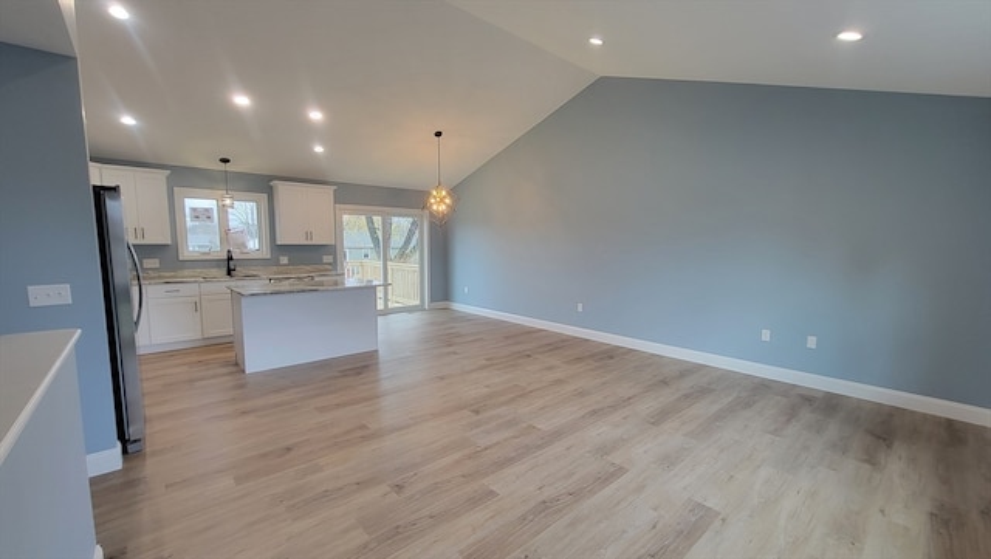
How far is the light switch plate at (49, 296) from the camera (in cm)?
234.0
